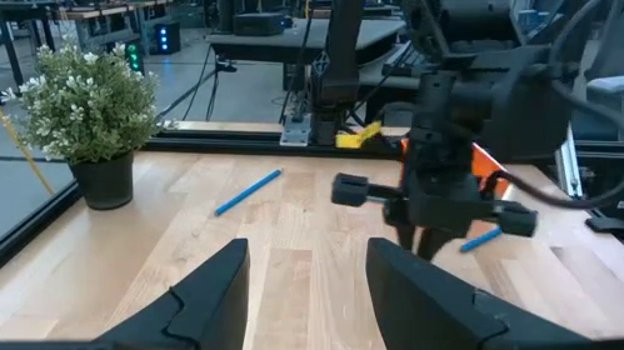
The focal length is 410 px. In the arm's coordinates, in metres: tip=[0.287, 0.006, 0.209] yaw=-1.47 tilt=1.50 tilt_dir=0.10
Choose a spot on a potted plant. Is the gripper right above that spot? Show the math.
Potted plant: pixel (89, 123)
Going straight down, the gripper lands: below the image
Error right in the image ~ -0.224 m
Error up in the image ~ 0.364 m
Image right, in the arm's axes = (cos(yaw), sin(yaw)) = (cos(-1.47), sin(-1.47)) = (0.101, -0.995)
Image up, in the arm's axes = (-sin(yaw), cos(yaw)) = (0.995, 0.101)
Move = error right * image right + error up * image up = -0.224 * (0.101, -0.995) + 0.364 * (0.995, 0.101) = (0.340, 0.260) m
Goal = tip + move = (0.287, 0.006) + (0.340, 0.260) = (0.627, 0.266) m
Distance to move = sqrt(0.340**2 + 0.260**2) = 0.428 m
Lined up (within 0.02 m)? 0.428 >= 0.02, so no
